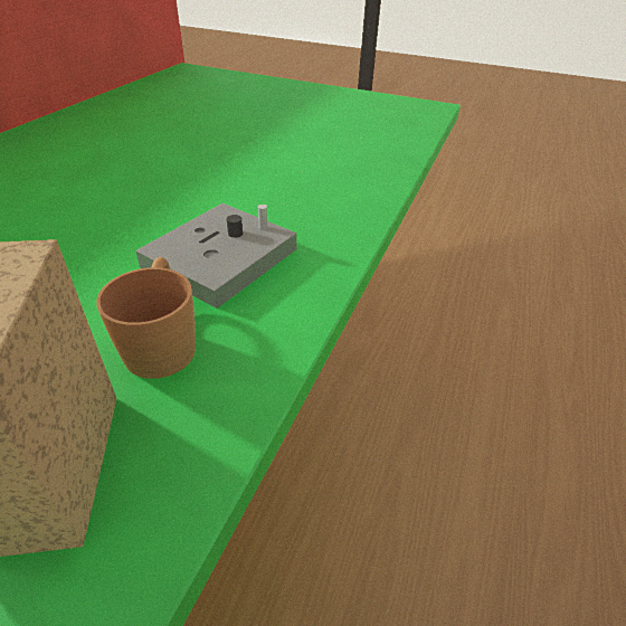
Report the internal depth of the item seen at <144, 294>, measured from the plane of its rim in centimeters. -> 6.3 cm
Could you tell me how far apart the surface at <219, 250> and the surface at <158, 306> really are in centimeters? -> 10.4 cm
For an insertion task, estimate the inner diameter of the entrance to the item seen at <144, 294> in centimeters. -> 6.6 cm
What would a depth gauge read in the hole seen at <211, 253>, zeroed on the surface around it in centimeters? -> 0.3 cm
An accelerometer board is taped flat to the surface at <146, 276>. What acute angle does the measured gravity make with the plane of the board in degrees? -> 2 degrees
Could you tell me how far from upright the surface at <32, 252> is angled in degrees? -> 90 degrees
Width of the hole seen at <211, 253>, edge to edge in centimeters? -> 1.6 cm
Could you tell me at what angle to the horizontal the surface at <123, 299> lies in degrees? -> 86 degrees
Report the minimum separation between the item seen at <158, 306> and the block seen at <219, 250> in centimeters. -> 1.5 cm
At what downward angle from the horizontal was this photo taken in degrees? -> 41 degrees
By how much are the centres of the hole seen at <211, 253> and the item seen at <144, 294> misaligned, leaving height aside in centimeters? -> 12.4 cm
